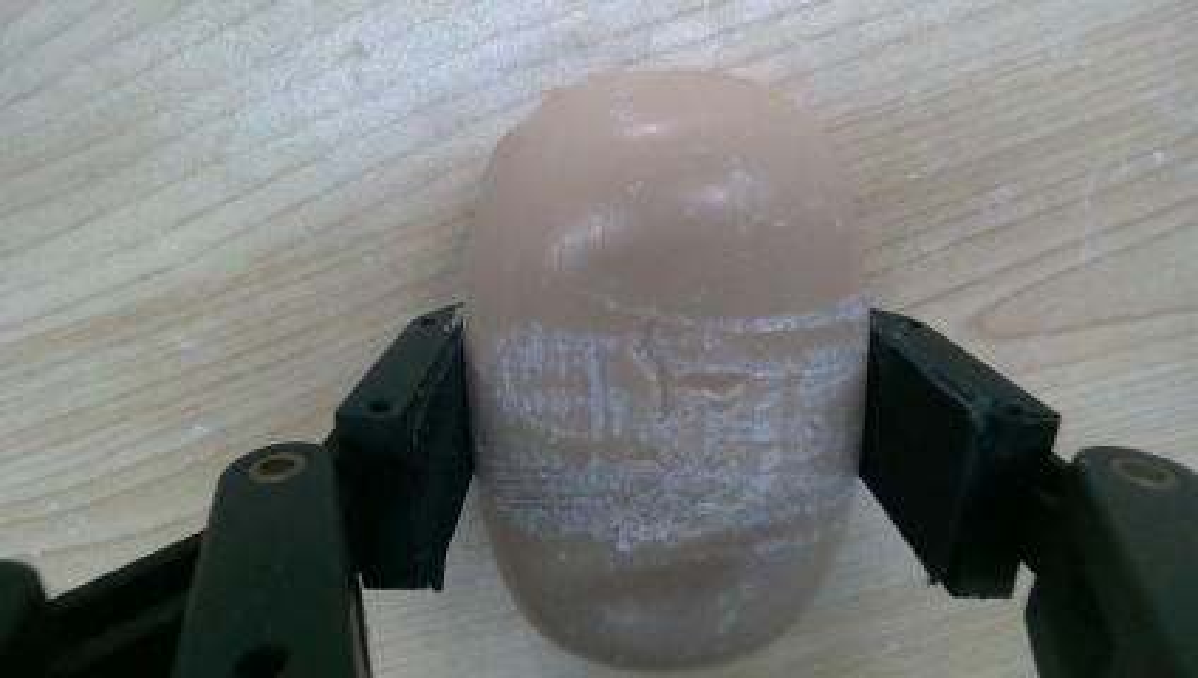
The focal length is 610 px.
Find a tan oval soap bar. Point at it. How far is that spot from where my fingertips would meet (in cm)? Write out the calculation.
Where the fingertips would meet: at (654, 374), depth ≈ 11.2 cm
Tan oval soap bar: at (668, 312), depth ≈ 7.4 cm
Forward = object depth - fingertip depth = 7.4 - 11.2 = -3.8 cm
Right of the fingertips ≈ -0.2 cm
Down from the fingertips ≈ -1.0 cm
Total distance = sqrt(forward^2 + right^2 + down^2) = sqrt((-3.8)^2 + (-0.2)^2 + (-1.0)^2) = 3.9 cm
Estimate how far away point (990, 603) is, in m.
0.119
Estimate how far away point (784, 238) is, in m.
0.075
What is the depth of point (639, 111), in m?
0.074
